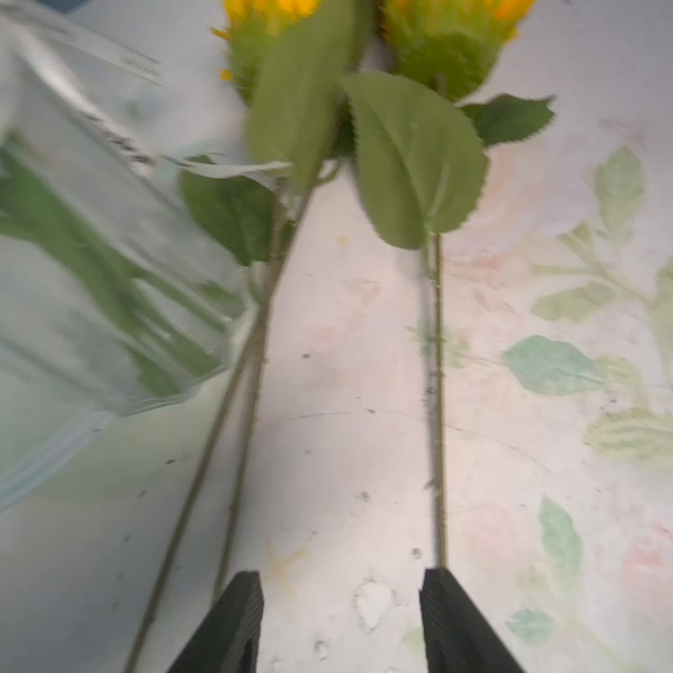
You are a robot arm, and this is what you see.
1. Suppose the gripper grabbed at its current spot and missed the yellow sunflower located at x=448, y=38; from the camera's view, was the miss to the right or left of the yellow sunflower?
left
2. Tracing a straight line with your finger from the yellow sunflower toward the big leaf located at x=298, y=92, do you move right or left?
left
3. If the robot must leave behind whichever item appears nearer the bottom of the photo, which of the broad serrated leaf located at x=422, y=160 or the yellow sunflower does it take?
the yellow sunflower
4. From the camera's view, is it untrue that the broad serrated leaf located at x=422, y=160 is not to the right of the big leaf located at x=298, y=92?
yes
